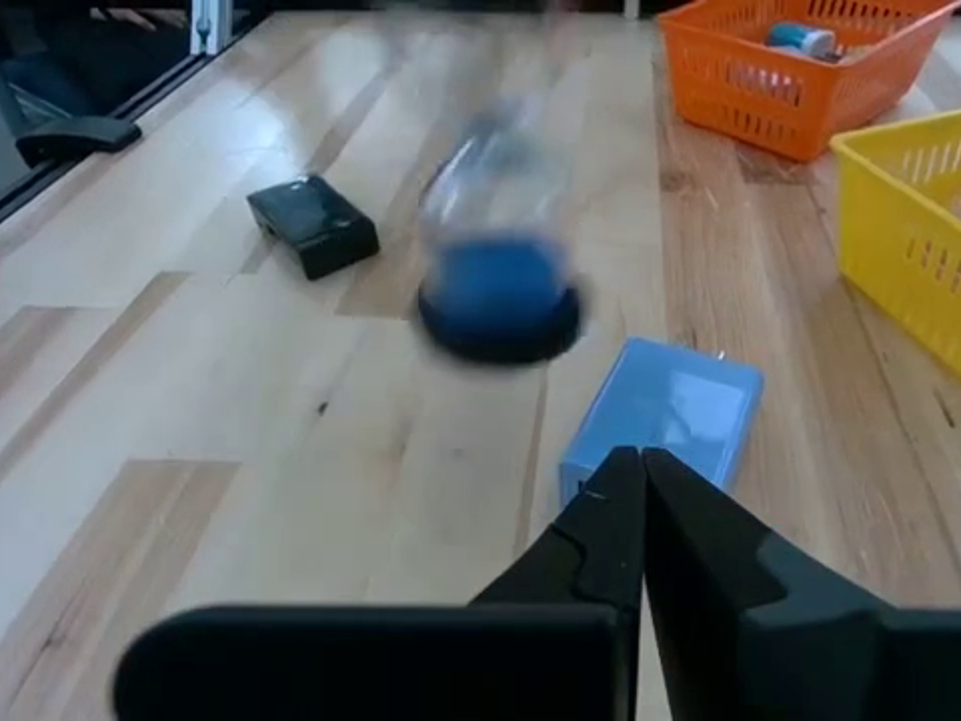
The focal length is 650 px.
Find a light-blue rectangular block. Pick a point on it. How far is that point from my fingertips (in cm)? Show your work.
Where the fingertips would meet: pixel (642, 474), depth ~ 10.9 cm
Light-blue rectangular block: pixel (663, 417), depth ~ 18.5 cm
Forward = object depth - fingertip depth = 18.5 - 10.9 = 7.6 cm
Right of the fingertips ~ 1.3 cm
Down from the fingertips ~ -0.3 cm
Total distance = sqrt(forward**2 + right**2 + down**2) = sqrt(7.6**2 + 1.3**2 + (-0.3)**2) = 7.7 cm
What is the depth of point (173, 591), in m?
0.175
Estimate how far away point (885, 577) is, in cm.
17.7
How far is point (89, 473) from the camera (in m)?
0.204
